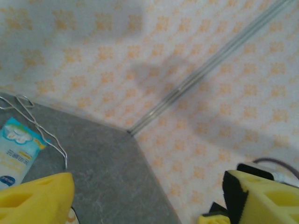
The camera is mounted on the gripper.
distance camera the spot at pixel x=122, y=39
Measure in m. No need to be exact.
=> 0.54 m.
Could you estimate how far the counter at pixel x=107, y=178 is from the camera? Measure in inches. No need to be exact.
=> 21 in.
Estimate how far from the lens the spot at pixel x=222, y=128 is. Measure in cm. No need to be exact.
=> 75 cm.
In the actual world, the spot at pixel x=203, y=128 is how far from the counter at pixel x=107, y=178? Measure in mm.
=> 457 mm.
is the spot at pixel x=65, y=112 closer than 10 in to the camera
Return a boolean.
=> False
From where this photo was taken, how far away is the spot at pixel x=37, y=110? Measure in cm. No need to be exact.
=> 49 cm.
